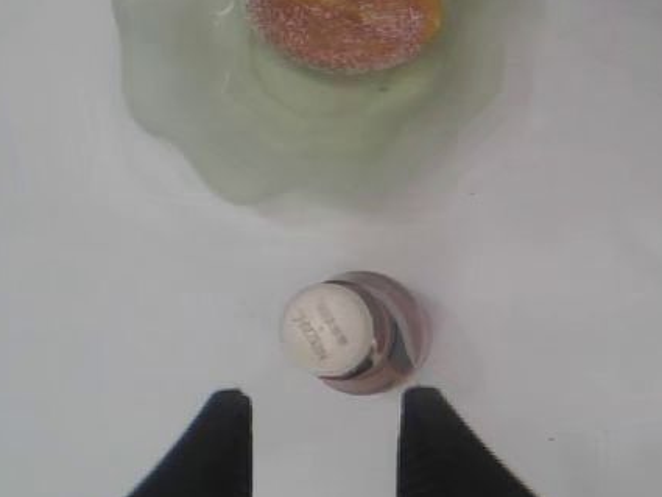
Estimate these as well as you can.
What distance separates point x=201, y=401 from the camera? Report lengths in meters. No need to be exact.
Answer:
~0.44m
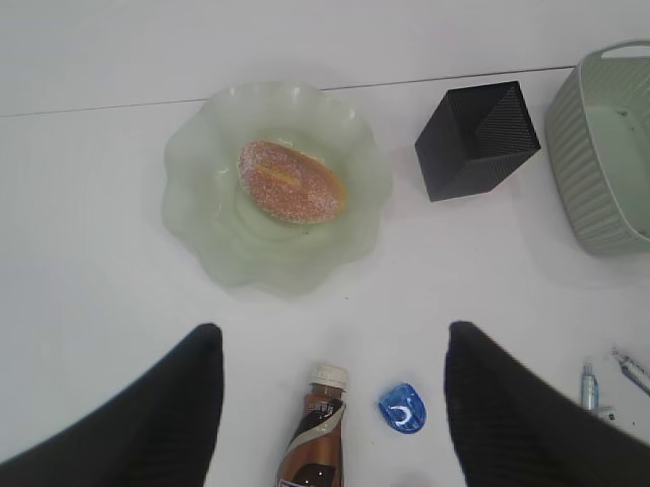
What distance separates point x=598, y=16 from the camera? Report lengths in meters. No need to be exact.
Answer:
~0.64m
